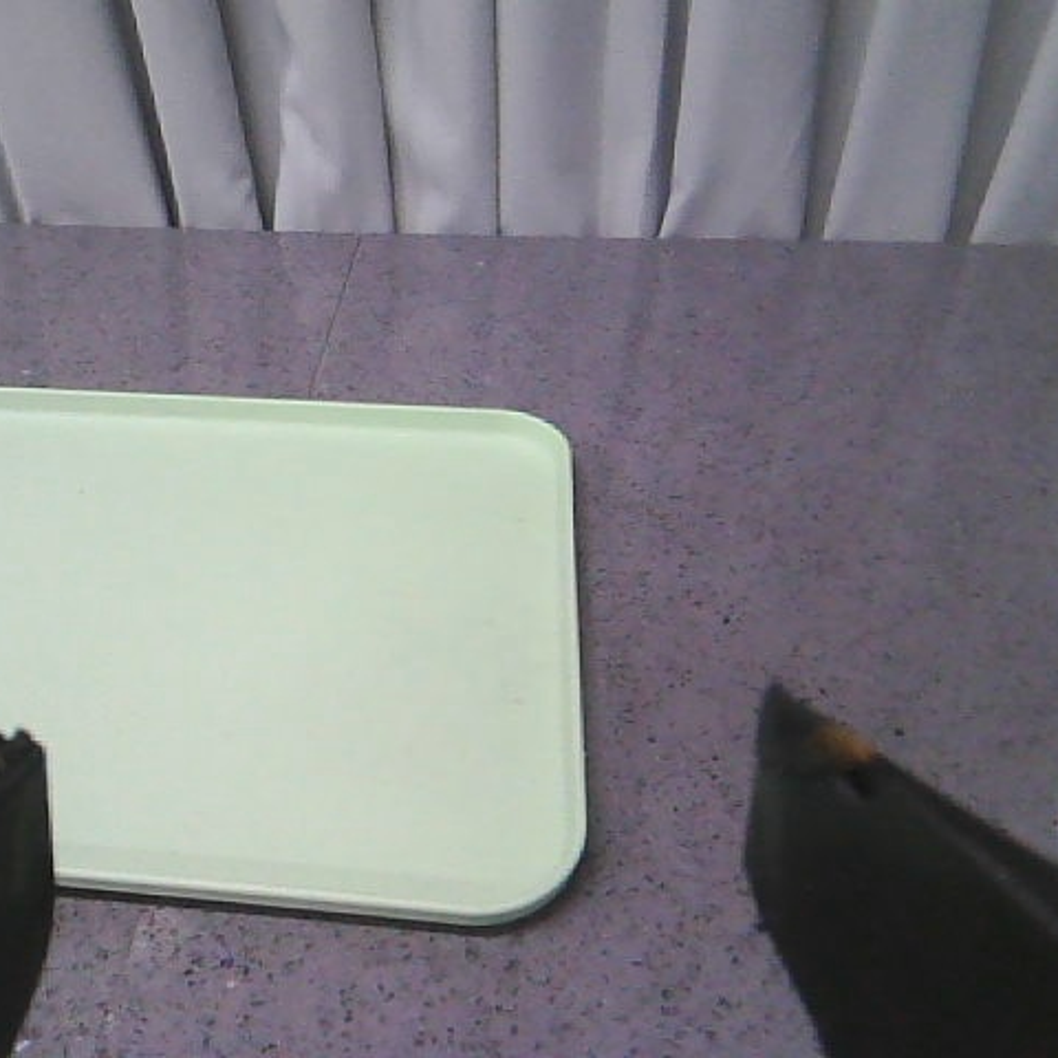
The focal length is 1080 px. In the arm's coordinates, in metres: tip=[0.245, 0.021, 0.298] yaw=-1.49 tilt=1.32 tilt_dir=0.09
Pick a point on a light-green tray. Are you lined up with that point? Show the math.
Light-green tray: pixel (276, 627)
Spot straight below the gripper: below the image
Gap right in the image ~ -0.051 m
Gap up in the image ~ 0.233 m
Image right, in the arm's axes = (cos(yaw), sin(yaw)) = (cos(-1.49), sin(-1.49)) = (0.081, -0.997)
Image up, in the arm's axes = (-sin(yaw), cos(yaw)) = (0.997, 0.081)
Move = gap right * image right + gap up * image up = -0.051 * (0.081, -0.997) + 0.233 * (0.997, 0.081) = (0.228, 0.070) m
Goal = tip + move = (0.245, 0.021) + (0.228, 0.070) = (0.473, 0.091) m
Distance to move = sqrt(0.228**2 + 0.070**2) = 0.239 m
Lined up (within 0.02 m)? 0.239 >= 0.02, so no
